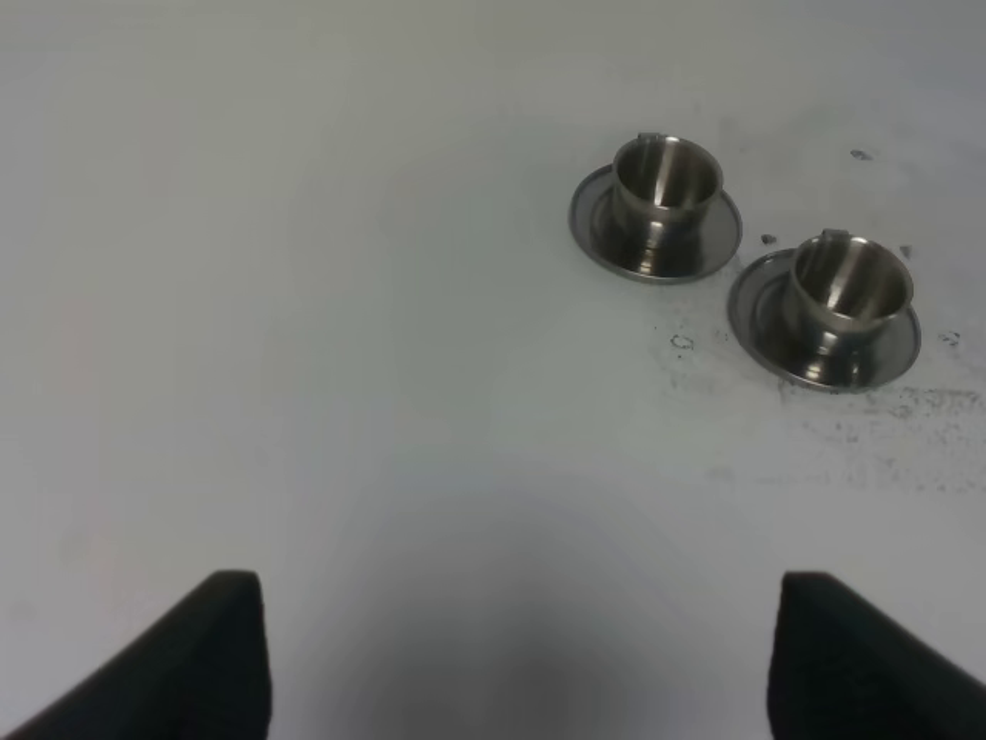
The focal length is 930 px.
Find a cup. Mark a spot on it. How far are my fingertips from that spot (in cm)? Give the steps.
Where the fingertips would meet: at (526, 604), depth ≈ 12.4 cm
Cup: at (851, 285), depth ≈ 46.7 cm
Ahead = object depth − fingertip depth = 46.7 − 12.4 = 34.3 cm
Right of the fingertips ≈ 17.0 cm
Down from the fingertips ≈ -7.5 cm
Straight-line distance = √(ahead² + right² + down²) = √(34.3² + 17.0² + (-7.5)²) = 39.0 cm
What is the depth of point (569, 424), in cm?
43.4
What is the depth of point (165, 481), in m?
0.401
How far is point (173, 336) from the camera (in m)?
0.450
